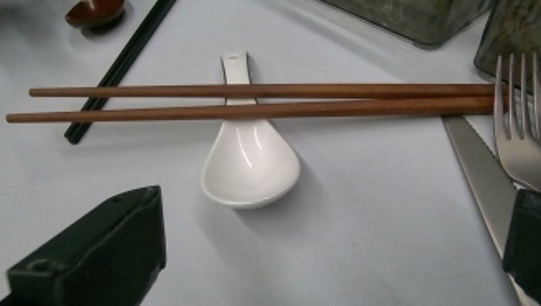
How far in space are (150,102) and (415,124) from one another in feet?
0.497

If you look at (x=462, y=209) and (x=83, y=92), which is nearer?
(x=462, y=209)

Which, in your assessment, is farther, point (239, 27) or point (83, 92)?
point (239, 27)

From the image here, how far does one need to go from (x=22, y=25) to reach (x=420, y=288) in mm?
362

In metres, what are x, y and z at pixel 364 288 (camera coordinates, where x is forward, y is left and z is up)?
(0.128, -0.035, -0.050)

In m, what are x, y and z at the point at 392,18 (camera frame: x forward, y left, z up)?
(0.220, -0.076, 0.083)

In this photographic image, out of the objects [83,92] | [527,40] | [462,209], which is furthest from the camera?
[83,92]

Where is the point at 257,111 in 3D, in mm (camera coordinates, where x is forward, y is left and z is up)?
(177, 6, 20)

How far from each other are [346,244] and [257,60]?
0.138 m

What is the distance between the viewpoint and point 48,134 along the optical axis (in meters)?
0.217

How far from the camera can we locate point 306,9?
0.264 meters

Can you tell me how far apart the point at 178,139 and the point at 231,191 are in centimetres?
6.3

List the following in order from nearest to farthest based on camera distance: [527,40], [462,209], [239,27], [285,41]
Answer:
[462,209]
[527,40]
[285,41]
[239,27]

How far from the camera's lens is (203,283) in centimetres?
14.0

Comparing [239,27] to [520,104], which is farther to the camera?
[239,27]

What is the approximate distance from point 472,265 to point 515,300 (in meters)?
0.017

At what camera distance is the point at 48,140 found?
21.3 cm

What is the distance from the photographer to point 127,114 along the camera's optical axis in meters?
0.187

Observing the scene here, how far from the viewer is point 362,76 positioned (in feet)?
0.674

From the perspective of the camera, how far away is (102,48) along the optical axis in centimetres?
27.3

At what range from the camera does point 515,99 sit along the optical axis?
0.169m

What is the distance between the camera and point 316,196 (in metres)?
0.158

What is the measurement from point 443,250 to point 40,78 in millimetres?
273
